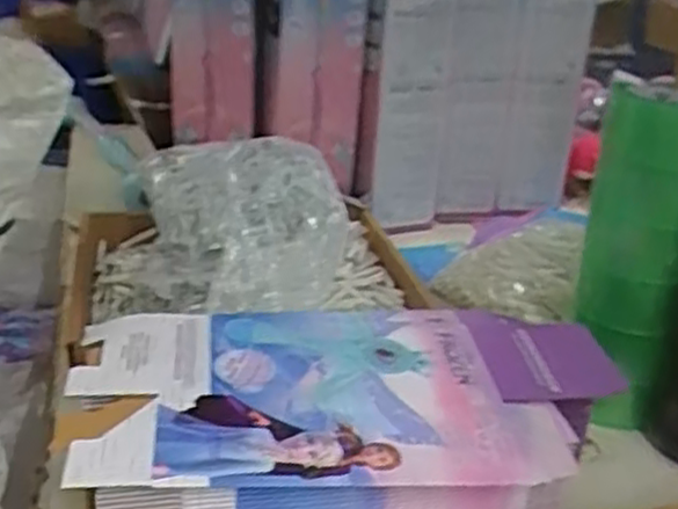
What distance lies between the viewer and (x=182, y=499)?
0.53 m

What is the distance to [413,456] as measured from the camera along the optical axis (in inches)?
22.26

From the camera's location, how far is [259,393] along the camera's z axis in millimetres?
604

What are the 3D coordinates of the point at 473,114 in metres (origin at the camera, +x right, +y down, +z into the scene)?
(0.205, -0.214, 1.283)

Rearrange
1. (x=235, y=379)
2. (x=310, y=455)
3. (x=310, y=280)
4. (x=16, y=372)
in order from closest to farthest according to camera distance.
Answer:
(x=310, y=455) < (x=235, y=379) < (x=310, y=280) < (x=16, y=372)

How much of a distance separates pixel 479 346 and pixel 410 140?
1.970ft

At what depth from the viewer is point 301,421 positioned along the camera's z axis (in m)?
0.58

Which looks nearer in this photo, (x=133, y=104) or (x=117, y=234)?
(x=117, y=234)

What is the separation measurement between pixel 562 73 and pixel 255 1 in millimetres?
486

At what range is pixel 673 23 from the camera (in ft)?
3.22

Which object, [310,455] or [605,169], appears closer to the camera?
[310,455]

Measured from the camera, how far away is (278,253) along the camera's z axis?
0.89 meters

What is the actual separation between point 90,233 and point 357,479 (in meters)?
0.72

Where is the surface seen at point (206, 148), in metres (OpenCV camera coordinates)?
(-0.160, -0.128, 1.024)

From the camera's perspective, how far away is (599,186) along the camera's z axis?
0.79 metres

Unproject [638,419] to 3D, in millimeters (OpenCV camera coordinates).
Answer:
(298, 164, 834)

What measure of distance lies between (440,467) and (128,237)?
705 mm

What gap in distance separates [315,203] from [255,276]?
15.5cm

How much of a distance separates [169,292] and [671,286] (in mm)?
497

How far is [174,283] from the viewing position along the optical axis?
87.7 centimetres

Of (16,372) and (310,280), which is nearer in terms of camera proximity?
(310,280)

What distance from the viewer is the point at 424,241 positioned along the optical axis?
1.31 meters

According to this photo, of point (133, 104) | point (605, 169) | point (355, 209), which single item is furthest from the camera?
point (133, 104)
